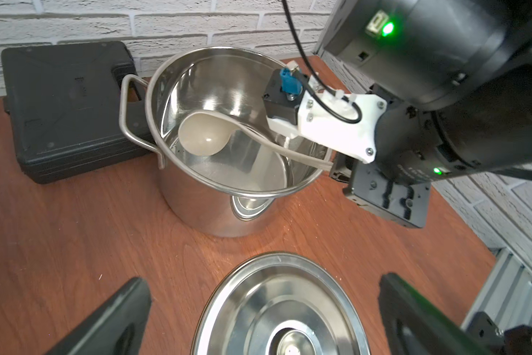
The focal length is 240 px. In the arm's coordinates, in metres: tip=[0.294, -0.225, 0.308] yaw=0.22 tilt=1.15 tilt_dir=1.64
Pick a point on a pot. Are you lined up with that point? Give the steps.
Pot: at (225, 215)
Going straight down, the gripper lands at: (195, 327)
Gap right in the picture: about 0.013 m
Gap up in the picture: about 0.111 m
Picture right, in the arm's axes = (cos(yaw), sin(yaw)) = (cos(0.22), sin(0.22)) = (0.976, 0.218)
Picture up, in the arm's axes = (-sin(yaw), cos(yaw)) = (-0.218, 0.976)
Move = gap right * picture right + gap up * picture up = 0.013 * (0.976, 0.218) + 0.111 * (-0.218, 0.976) = (-0.012, 0.111) m
New position = tip + move = (0.294, -0.225) + (-0.012, 0.111) = (0.282, -0.114) m
Distance to move = sqrt((-0.012)^2 + 0.111^2) = 0.112 m
Lined up (within 0.02 m)? 0.112 >= 0.02, so no
